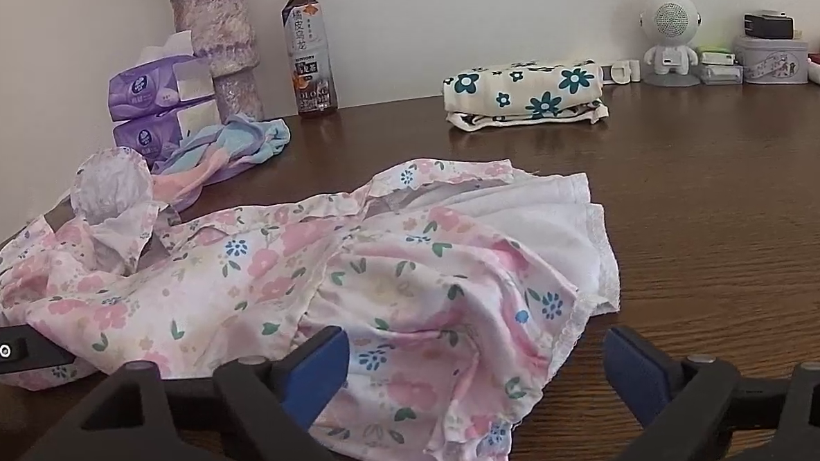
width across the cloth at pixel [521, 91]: 2.6 in
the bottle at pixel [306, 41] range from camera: 27.7 in
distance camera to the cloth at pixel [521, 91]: 20.6 in
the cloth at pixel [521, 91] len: 6.4 in
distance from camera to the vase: 25.9 in
